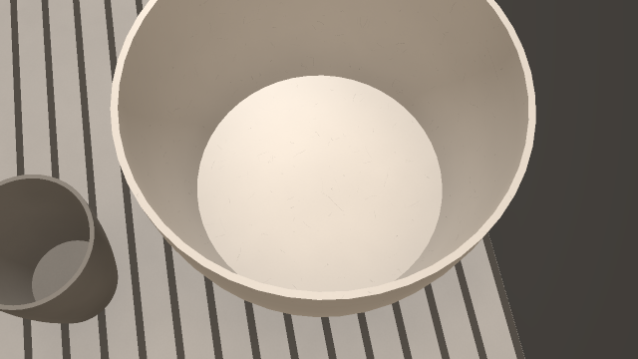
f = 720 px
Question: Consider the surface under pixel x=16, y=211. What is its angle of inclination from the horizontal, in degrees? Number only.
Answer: 85

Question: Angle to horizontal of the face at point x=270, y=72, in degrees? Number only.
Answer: 71

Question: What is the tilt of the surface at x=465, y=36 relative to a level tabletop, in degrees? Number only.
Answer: 85

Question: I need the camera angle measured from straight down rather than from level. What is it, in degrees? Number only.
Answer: 22

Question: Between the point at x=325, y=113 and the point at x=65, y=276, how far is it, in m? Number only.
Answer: 0.15

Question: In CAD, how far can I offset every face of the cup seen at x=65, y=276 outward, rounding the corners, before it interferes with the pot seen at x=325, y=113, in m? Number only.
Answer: 0.02

